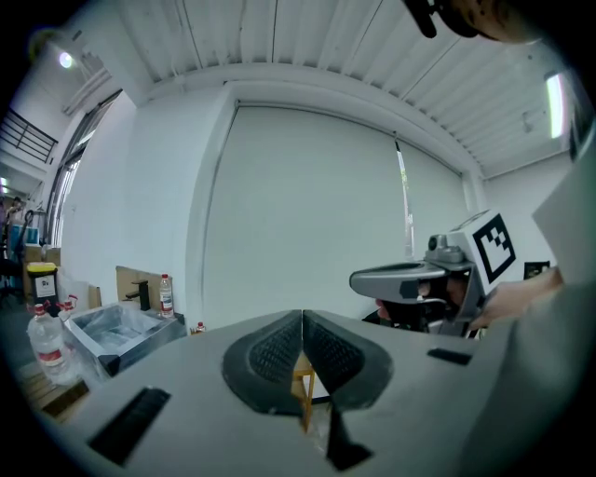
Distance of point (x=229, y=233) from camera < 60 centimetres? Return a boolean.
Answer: false
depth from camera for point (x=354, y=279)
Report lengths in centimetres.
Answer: approx. 14.8 centimetres
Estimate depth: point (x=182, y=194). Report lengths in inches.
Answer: approx. 27.3 inches
